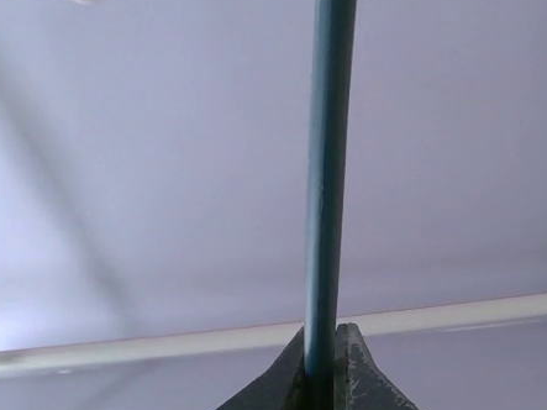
Q: How far away from the viewer does the spot at pixel (x=114, y=210) sit in millimeters? No need to be exact.
A: 655 mm.
Q: Out of the spot at pixel (x=489, y=256) and the spot at pixel (x=129, y=321), which is closer in?
A: The spot at pixel (x=489, y=256).
Q: Taking depth into account, what's the distance between the spot at pixel (x=114, y=210) and the spot at pixel (x=129, y=321) in millimeters? No need to be exact.
A: 162 mm.
Q: Please report the distance between the lens and the spot at pixel (x=350, y=201). In millimeters, please. No need to be exact.
A: 628 mm.
Q: From this vantage point, how far off is the spot at pixel (x=204, y=185) in millimeters? No need to be exact.
A: 623 mm.
Q: How far would I have to move to get from the spot at pixel (x=350, y=201) to the spot at pixel (x=209, y=371) in a straight line in millimeters? No need to be exact.
A: 269 mm.
Q: Could you estimate how far the spot at pixel (x=366, y=47) is from the camera in millimeters? No need to be exact.
A: 551 mm.
